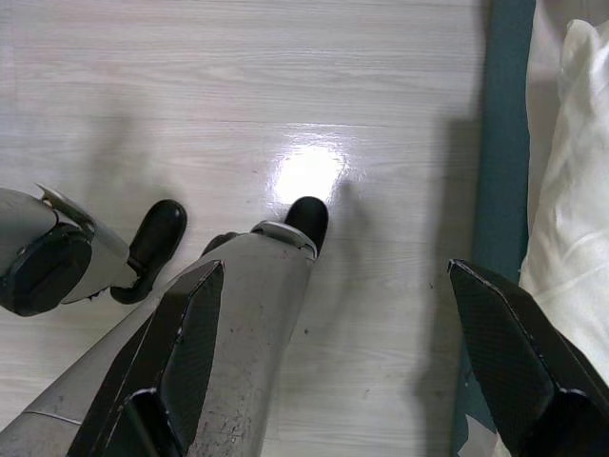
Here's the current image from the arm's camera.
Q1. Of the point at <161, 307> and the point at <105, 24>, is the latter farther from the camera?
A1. Yep

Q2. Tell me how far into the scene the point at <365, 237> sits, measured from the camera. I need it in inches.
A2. 25.0in

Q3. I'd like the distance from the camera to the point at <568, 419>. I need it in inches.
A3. 2.7in

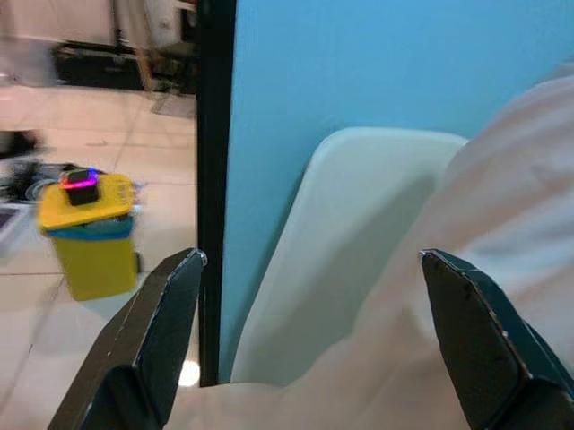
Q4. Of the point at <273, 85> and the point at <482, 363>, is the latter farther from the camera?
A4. Nope

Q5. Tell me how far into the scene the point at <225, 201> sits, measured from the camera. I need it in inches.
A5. 16.5in

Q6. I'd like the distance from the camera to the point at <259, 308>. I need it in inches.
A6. 16.7in

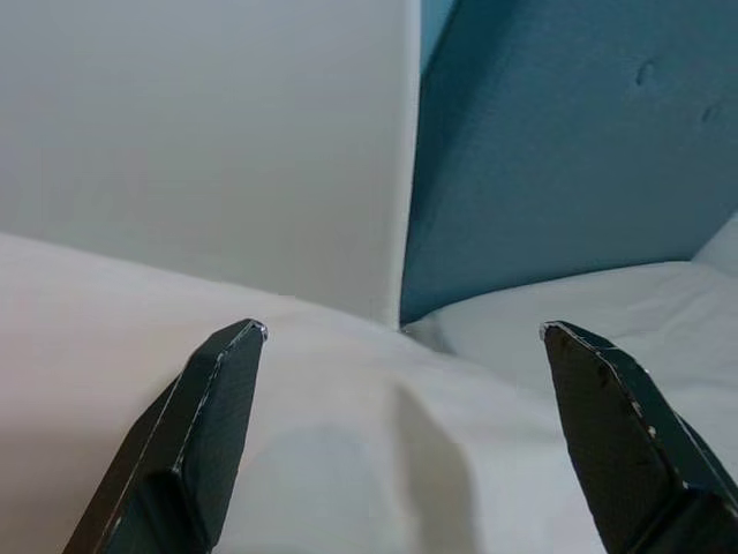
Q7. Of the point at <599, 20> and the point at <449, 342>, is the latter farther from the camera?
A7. Yep

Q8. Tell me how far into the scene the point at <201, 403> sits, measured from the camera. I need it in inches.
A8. 2.9in

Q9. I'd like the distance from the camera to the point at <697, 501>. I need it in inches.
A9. 2.6in

